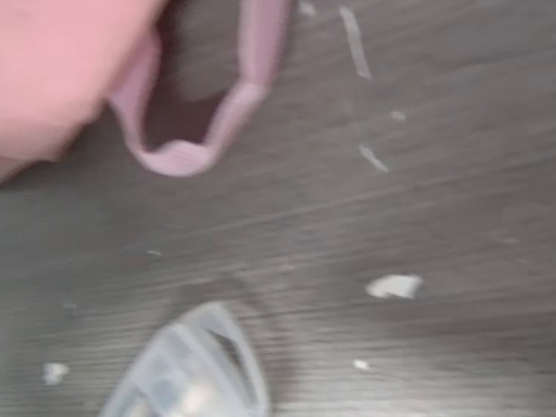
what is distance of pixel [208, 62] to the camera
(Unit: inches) The camera is 6.1 inches from pixel [208, 62].
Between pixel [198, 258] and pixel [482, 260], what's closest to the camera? Should be pixel [482, 260].
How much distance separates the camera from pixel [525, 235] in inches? It's about 4.4 inches away.
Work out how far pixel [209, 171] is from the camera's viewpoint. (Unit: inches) 6.2 inches, roughly.
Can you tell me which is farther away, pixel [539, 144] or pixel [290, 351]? Pixel [290, 351] is further away.
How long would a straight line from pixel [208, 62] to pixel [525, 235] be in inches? About 3.7 inches apart.
